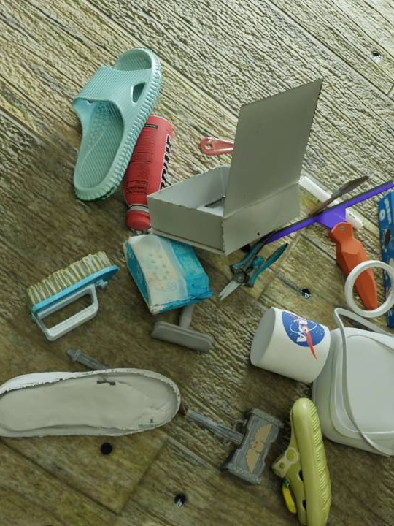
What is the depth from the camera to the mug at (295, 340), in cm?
101.9
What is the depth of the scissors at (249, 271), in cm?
105.9
